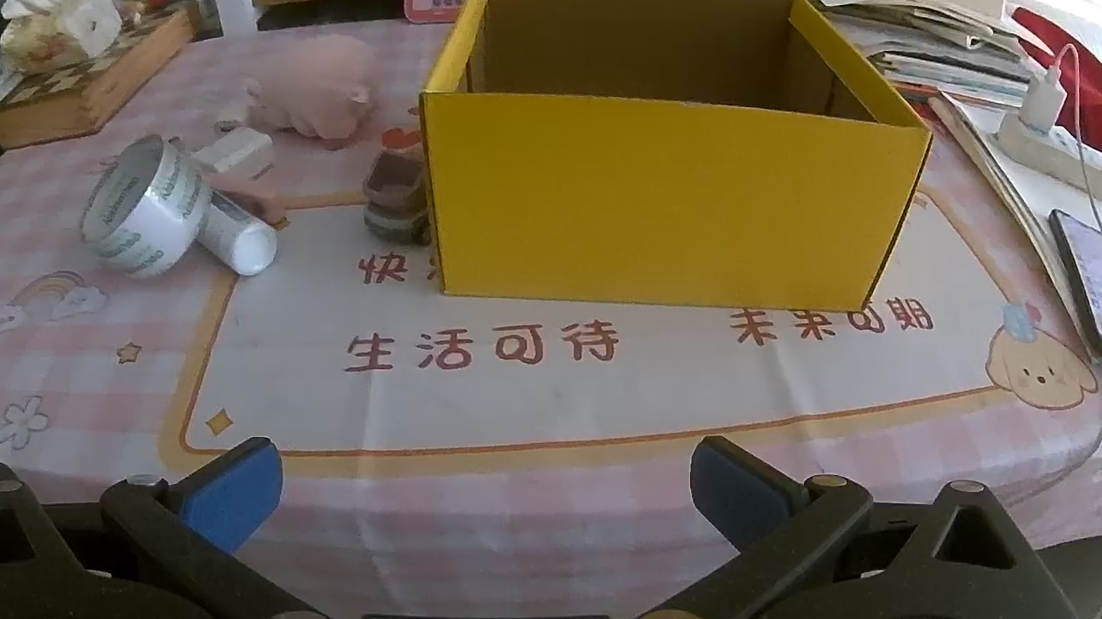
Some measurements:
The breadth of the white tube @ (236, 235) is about 3 centimetres.
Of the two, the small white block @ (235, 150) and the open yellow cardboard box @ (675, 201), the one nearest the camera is the open yellow cardboard box.
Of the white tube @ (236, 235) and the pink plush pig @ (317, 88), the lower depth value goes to the white tube.
